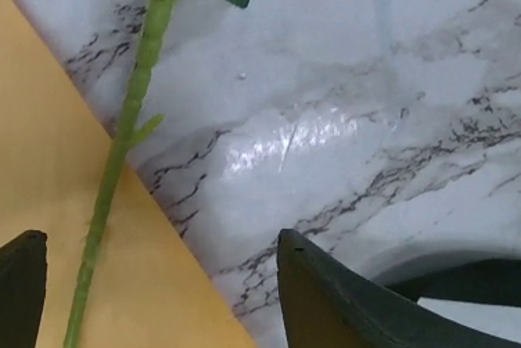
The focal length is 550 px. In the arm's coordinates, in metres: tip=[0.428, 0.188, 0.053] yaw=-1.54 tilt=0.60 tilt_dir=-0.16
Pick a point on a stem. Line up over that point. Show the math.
Stem: pixel (135, 100)
Going straight down, the gripper lands at: (151, 206)
Offset right in the image: about -0.005 m
Offset up in the image: about 0.034 m
Image right, in the arm's axes = (cos(yaw), sin(yaw)) = (cos(-1.54), sin(-1.54)) = (0.031, -1.000)
Image up, in the arm's axes = (-sin(yaw), cos(yaw)) = (1.000, 0.031)
Move = offset right * image right + offset up * image up = -0.005 * (0.031, -1.000) + 0.034 * (1.000, 0.031) = (0.034, 0.006) m
Goal = tip + move = (0.428, 0.188) + (0.034, 0.006) = (0.462, 0.194) m
Distance to move = sqrt(0.034^2 + 0.006^2) = 0.035 m
Lined up to begin with (within 0.02 m)? 0.035 >= 0.02, so no
